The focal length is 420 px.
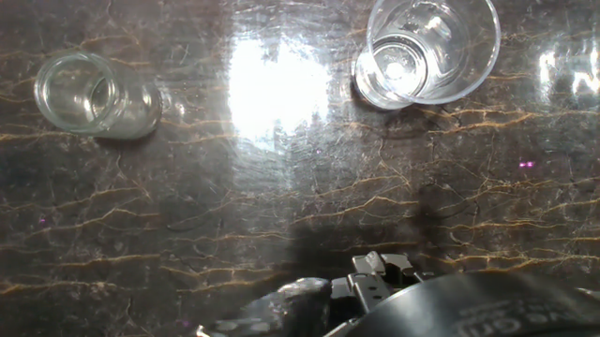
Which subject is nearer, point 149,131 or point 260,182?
point 149,131

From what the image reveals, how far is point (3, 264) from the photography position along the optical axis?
15.51 inches

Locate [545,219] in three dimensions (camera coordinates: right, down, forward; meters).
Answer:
(0.234, 0.047, 0.417)

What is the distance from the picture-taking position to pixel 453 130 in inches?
16.11

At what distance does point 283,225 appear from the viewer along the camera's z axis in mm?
406

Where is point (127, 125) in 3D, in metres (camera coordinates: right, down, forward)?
(-0.138, -0.035, 0.331)

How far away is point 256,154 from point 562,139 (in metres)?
0.296

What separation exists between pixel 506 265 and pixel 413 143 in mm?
151

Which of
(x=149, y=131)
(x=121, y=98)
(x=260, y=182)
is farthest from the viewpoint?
(x=260, y=182)

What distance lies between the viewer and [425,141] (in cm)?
40.8

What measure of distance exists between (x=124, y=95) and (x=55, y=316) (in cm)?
23.4

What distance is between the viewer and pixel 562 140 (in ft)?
1.359

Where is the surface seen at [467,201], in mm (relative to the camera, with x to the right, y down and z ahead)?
(156, 30, 413)

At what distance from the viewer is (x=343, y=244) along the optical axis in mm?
410

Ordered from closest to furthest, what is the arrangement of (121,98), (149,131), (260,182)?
(121,98)
(149,131)
(260,182)

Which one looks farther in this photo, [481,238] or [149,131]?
[481,238]

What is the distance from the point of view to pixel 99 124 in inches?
11.64

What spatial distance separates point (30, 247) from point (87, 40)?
0.198 m

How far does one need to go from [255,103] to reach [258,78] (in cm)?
2.4

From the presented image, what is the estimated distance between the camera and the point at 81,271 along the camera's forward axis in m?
0.399

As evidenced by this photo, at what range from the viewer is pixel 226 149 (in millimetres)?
400

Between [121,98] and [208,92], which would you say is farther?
[208,92]
